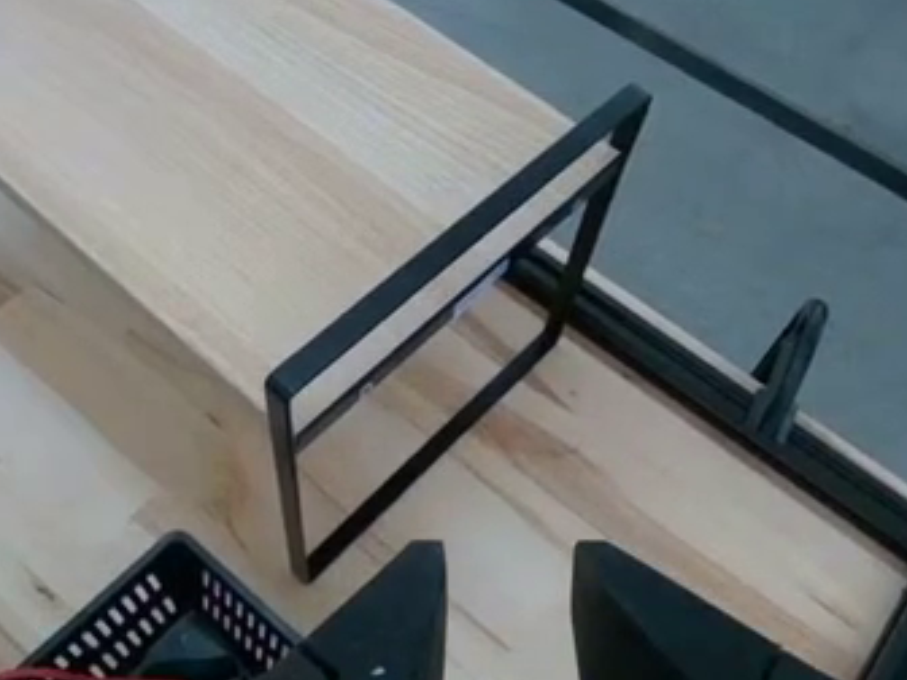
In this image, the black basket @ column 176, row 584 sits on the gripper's left.
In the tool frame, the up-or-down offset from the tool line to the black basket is fifteen centimetres down.
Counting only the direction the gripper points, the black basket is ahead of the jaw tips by twenty-four centimetres.
